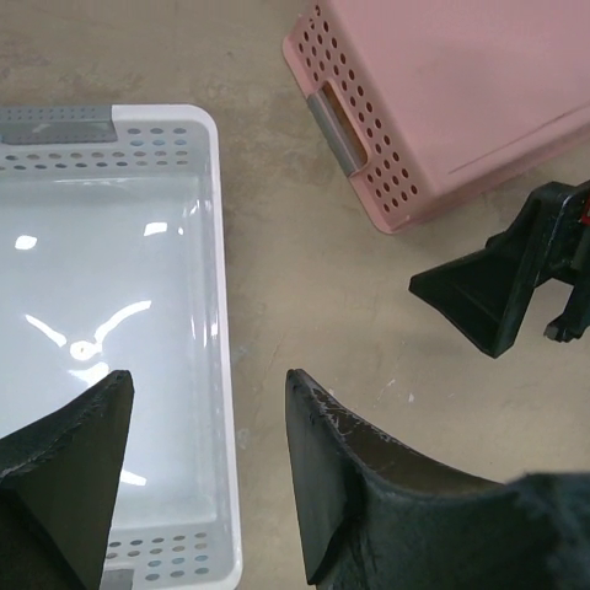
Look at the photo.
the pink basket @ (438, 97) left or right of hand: right
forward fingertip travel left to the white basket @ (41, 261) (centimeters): 19.1
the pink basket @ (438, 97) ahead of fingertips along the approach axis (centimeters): 27.0
